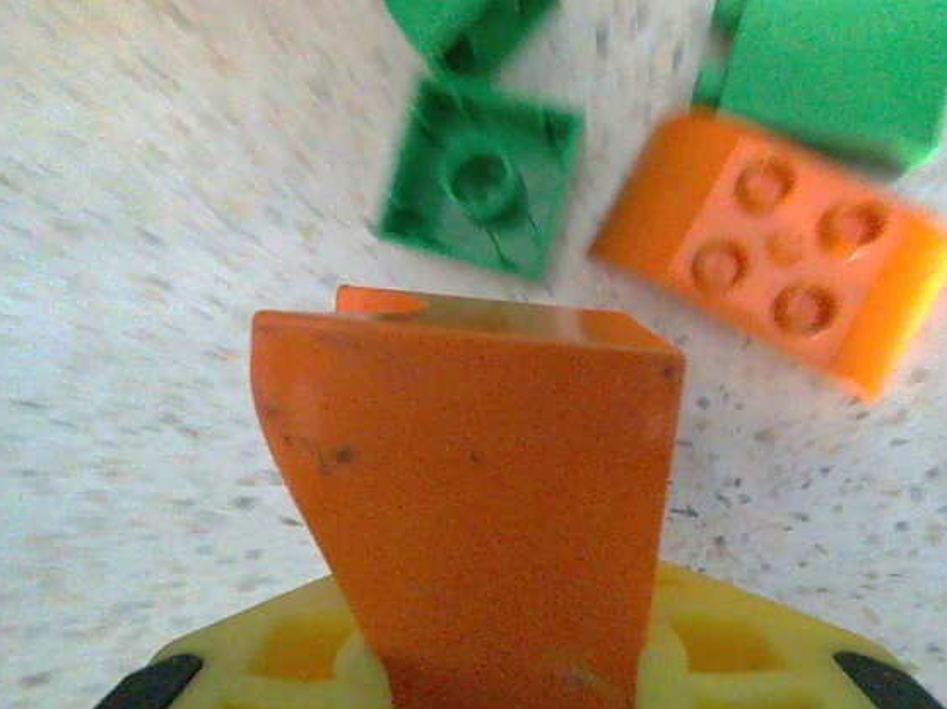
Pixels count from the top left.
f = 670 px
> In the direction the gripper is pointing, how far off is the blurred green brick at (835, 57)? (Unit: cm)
6.0
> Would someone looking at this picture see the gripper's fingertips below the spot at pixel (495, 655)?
no
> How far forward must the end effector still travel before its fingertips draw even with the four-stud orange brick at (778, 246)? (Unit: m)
0.042
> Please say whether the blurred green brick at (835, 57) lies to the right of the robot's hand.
yes
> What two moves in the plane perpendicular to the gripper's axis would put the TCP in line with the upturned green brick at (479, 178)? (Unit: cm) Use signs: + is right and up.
[-0.6, 4.4]
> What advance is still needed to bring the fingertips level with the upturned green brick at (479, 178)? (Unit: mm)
53
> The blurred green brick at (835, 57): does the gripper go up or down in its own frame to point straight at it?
up
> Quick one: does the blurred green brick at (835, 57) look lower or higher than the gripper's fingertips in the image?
higher
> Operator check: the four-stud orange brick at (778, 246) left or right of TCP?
right
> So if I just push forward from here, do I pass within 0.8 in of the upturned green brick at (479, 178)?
no
